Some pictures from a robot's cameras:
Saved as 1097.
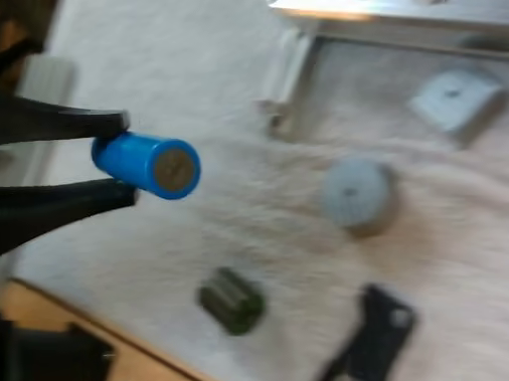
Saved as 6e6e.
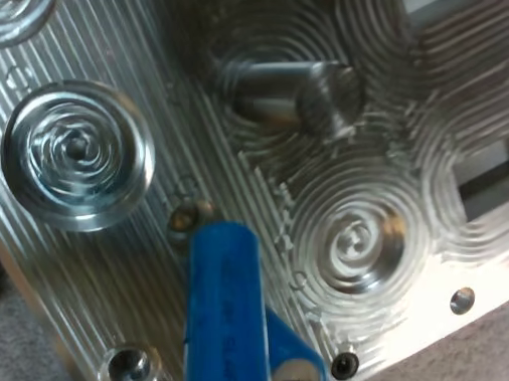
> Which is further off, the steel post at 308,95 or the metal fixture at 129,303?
metal fixture
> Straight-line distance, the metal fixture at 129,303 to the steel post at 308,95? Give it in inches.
3.2
